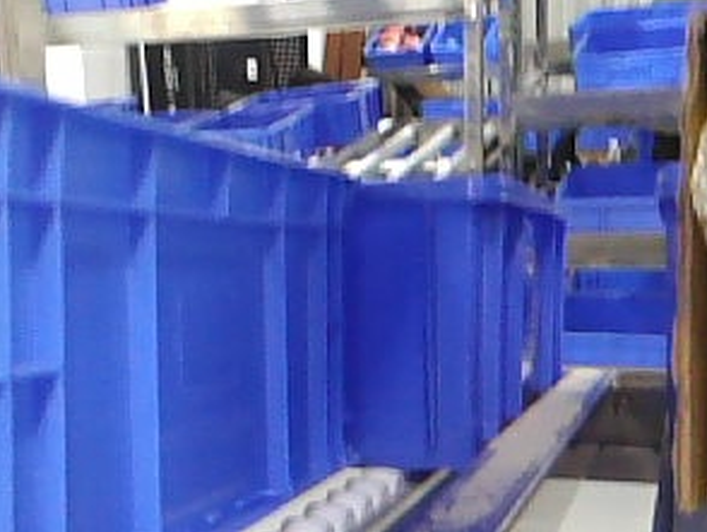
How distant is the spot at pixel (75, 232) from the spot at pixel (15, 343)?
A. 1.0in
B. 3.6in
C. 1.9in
C
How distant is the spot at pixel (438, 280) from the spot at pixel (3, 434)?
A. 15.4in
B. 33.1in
A
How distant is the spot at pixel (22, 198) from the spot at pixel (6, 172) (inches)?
0.5in
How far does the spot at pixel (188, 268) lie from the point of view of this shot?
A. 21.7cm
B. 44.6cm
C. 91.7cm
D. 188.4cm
B
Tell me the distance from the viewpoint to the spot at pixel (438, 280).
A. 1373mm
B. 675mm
B
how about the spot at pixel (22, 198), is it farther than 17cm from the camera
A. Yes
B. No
A
